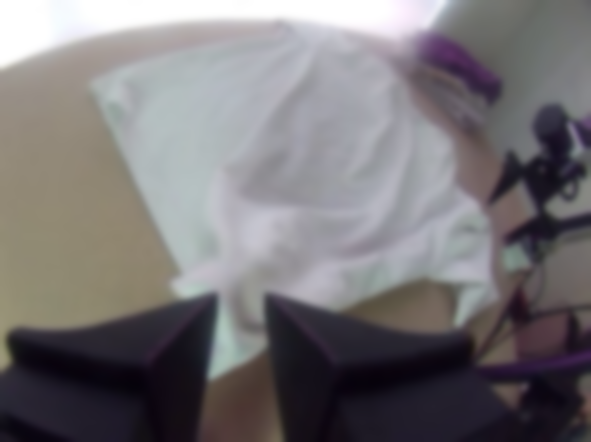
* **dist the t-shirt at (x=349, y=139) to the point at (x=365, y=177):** 70 millimetres
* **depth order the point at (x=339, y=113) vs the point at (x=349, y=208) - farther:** the point at (x=339, y=113)
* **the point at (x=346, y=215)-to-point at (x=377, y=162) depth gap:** 83 millimetres
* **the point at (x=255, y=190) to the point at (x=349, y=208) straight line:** 122 millimetres
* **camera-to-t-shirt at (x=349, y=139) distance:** 418 millimetres
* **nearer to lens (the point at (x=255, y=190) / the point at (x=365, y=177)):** the point at (x=255, y=190)
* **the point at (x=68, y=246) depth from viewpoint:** 218 millimetres
